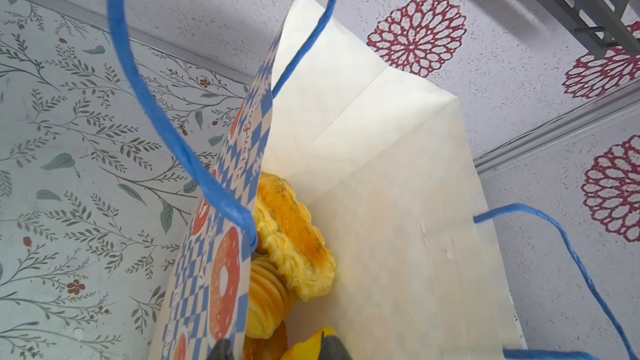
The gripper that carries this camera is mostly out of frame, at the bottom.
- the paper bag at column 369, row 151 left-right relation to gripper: right
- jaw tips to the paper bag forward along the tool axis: 22 cm
